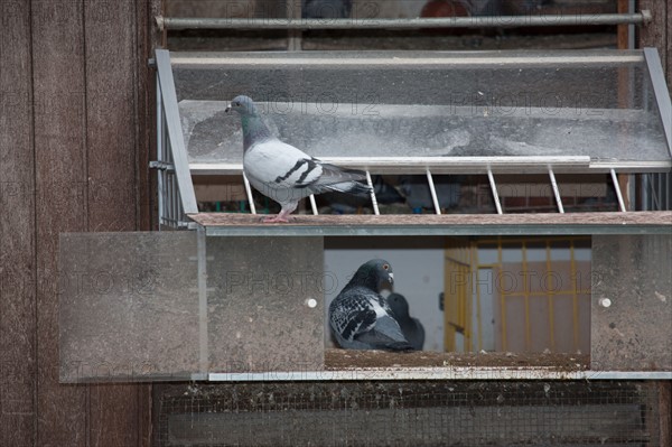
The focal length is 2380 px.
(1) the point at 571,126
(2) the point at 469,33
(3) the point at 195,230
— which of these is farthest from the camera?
(2) the point at 469,33

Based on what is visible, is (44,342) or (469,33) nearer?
(44,342)

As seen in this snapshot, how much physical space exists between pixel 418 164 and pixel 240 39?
402 cm

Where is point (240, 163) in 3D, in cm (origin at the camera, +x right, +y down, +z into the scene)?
(-37, -23, 923)

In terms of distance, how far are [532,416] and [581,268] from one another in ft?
13.2

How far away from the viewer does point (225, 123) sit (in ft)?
31.6

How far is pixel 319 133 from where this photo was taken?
31.3ft

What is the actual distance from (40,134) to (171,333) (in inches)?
80.3

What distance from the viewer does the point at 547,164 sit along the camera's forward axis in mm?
9297

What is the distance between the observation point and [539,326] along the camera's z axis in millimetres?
13633

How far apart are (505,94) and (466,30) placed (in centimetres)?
410

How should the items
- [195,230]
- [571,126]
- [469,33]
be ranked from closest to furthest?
1. [195,230]
2. [571,126]
3. [469,33]

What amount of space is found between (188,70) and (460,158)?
4.24ft

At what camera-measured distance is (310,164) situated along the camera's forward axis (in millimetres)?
8234

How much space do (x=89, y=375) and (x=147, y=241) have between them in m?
0.49

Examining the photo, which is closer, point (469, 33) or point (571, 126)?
point (571, 126)

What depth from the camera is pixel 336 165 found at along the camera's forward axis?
909cm

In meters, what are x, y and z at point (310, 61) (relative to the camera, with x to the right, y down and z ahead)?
(-0.11, -0.68, 10.00)

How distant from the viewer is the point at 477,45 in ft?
45.9

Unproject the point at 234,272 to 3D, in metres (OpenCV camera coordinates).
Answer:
(-0.34, 0.17, 8.05)

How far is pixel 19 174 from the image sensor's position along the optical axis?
32.2 ft

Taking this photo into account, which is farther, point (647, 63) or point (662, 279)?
point (647, 63)

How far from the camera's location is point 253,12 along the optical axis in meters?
11.7
